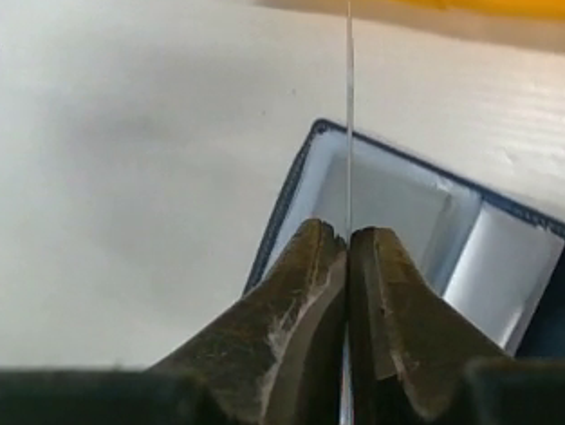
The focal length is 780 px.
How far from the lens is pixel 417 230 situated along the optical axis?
285 mm

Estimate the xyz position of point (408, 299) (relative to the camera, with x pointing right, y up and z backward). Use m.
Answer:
(0.017, -0.011, -0.102)

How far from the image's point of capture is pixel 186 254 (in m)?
0.363

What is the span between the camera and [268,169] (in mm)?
338

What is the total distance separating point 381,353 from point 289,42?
0.269 metres

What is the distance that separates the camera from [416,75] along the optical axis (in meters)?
0.294

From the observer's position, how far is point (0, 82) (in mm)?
482

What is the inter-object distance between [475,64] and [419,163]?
4.2cm

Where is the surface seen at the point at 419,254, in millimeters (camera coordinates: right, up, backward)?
(51, -15, -284)

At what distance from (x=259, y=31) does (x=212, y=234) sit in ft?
0.306

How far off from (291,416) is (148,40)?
34.9cm

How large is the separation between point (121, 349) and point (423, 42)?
0.665 feet

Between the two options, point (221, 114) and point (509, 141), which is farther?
point (221, 114)

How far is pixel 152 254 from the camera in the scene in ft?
1.236

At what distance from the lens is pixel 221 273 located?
347 millimetres

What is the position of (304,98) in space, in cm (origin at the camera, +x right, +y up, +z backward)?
(1.0, 4.8, -33.0)

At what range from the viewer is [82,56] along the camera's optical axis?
0.434 metres

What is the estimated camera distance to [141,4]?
0.407m

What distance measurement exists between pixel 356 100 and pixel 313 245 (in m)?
0.189
